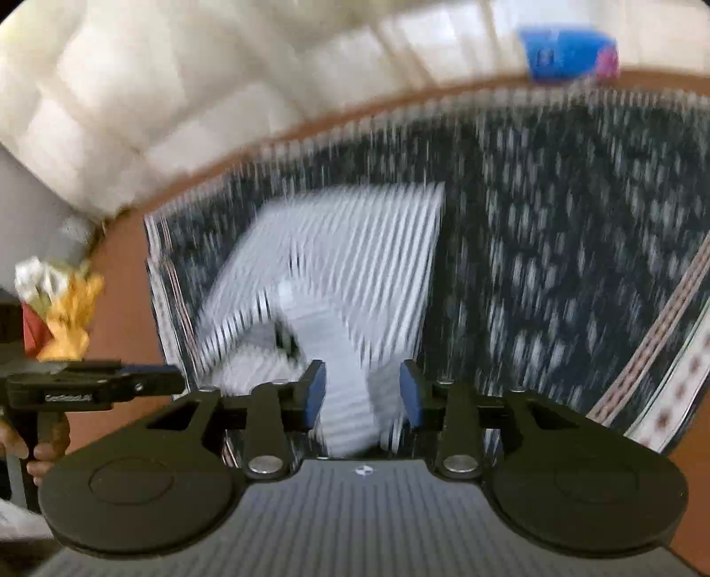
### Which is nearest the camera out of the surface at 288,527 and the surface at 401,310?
I'd say the surface at 288,527.

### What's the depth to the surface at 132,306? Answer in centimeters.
Close to 43.7 cm.

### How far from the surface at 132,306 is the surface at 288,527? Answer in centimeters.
Just about 52.5 cm.

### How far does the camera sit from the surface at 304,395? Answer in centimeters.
9.1 cm, roughly.

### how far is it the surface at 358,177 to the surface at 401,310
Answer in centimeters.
It's about 17.1 cm.

